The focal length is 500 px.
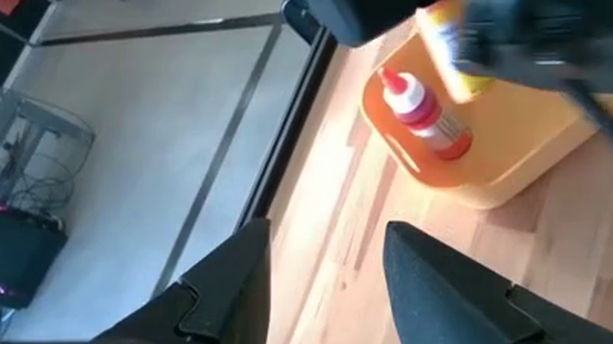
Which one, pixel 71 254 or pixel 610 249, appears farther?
pixel 71 254

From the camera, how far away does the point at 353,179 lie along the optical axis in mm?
501

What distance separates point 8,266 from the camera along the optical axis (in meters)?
2.715

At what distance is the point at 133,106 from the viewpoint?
3133 millimetres

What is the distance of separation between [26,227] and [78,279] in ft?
1.547

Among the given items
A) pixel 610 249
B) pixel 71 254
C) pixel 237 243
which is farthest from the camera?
pixel 71 254

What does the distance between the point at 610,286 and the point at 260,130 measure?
1931mm

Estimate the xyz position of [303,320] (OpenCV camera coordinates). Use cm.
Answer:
(-0.3, 13.9, 46.7)

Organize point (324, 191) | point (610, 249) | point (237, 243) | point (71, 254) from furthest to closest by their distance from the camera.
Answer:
point (71, 254)
point (324, 191)
point (610, 249)
point (237, 243)

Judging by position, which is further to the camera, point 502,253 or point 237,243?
point 502,253

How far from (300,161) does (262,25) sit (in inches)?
84.96

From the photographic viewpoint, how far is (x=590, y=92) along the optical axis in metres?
0.165

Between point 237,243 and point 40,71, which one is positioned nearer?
point 237,243

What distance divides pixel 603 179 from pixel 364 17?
0.776ft

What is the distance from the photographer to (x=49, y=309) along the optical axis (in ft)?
8.798

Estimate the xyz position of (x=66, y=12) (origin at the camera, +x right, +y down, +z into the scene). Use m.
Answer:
(-2.428, -1.608, 4.868)

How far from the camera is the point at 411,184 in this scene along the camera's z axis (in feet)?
1.502

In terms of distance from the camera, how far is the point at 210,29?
291.9 centimetres

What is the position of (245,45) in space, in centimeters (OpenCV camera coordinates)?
(-32.4, -66.9, 258.8)

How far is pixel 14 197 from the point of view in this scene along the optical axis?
3.113 metres

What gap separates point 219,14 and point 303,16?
243.5 cm

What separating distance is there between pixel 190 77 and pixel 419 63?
100.26 inches

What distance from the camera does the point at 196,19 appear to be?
3.081m
